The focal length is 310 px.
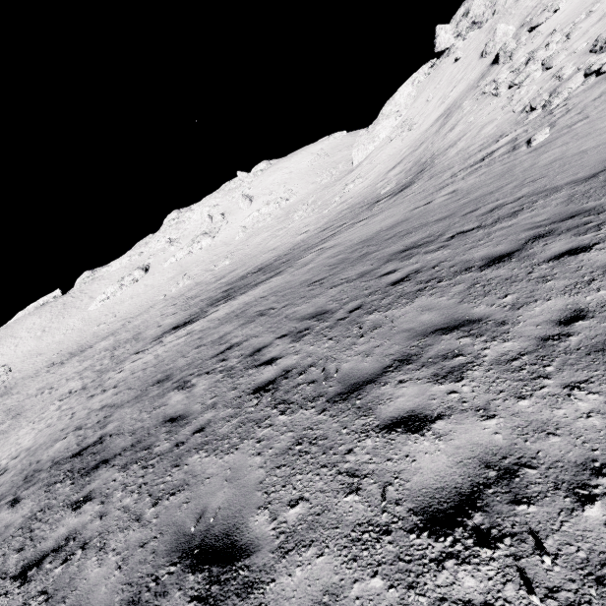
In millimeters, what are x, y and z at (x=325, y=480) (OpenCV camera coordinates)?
(225, 1838, 3269)

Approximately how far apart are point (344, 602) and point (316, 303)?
24.5 ft

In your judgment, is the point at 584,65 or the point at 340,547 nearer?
the point at 340,547

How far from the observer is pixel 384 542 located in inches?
97.3

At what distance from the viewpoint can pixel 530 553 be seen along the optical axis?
2.02 metres

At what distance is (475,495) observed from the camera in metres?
2.48

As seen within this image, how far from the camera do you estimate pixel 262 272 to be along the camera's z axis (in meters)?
26.6

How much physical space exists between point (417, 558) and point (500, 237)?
6.96 meters

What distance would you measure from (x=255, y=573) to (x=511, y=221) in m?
8.65

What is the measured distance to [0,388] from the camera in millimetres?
45310

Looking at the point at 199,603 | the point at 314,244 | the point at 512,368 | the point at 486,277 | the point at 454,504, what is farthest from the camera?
the point at 314,244

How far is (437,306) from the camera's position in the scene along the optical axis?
5.58 m

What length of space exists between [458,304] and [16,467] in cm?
1556

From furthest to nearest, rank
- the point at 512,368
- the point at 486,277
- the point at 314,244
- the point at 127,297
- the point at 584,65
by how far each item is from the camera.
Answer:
1. the point at 127,297
2. the point at 314,244
3. the point at 584,65
4. the point at 486,277
5. the point at 512,368

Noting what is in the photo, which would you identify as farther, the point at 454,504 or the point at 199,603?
the point at 199,603

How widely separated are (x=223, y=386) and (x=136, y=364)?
1322 cm

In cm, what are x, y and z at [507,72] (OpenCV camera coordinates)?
(1569, -1777, 2441)

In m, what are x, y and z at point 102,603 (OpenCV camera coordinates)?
(-2.04, 3.06, 3.19)

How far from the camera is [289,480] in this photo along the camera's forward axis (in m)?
3.49

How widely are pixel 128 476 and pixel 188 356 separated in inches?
257

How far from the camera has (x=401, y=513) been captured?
2615mm

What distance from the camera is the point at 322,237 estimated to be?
27194mm
